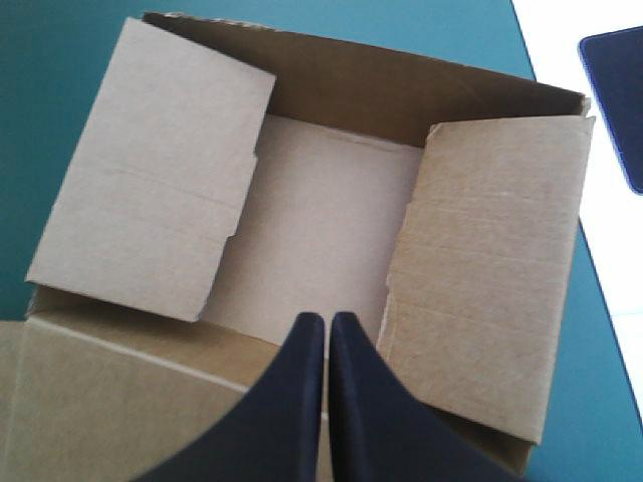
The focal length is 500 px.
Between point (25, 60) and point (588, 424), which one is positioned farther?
point (25, 60)

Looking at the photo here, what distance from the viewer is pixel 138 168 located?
0.947ft

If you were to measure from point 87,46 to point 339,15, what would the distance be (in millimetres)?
226

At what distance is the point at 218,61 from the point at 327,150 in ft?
0.389

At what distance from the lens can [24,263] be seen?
1.312 feet

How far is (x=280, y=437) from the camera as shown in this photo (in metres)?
0.070

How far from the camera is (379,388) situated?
8.5cm

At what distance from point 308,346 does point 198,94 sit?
24.3cm

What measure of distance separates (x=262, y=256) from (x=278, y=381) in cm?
29.8

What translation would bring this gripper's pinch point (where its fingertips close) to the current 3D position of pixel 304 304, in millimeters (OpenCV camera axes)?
(-13, 33, 247)

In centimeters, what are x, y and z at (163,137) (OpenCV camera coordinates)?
(-9.3, -4.8, 29.6)

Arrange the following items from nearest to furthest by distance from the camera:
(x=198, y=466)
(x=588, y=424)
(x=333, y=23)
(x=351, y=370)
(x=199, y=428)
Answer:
(x=198, y=466) < (x=351, y=370) < (x=199, y=428) < (x=588, y=424) < (x=333, y=23)

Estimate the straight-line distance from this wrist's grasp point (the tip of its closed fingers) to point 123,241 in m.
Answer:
0.195

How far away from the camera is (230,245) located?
1.271 ft

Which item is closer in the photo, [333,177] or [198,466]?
[198,466]

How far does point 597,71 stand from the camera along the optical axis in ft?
1.330

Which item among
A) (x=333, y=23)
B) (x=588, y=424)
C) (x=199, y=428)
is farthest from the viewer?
(x=333, y=23)

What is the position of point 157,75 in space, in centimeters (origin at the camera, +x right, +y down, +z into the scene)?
(-9.8, -8.5, 29.9)

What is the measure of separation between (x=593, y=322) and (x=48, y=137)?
17.94 inches

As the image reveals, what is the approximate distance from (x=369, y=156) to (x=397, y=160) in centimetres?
2.2

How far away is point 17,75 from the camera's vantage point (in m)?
0.447

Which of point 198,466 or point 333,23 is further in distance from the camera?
point 333,23

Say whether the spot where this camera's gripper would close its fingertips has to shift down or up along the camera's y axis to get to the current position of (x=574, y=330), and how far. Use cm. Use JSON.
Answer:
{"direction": "down", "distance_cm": 4.8}

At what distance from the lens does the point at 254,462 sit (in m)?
0.062

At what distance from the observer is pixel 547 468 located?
0.334 m

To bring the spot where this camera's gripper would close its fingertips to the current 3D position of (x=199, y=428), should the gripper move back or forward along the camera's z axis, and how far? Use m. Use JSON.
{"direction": "forward", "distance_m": 0.125}

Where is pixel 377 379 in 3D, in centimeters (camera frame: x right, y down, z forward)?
(1.0, 2.8, 8.8)
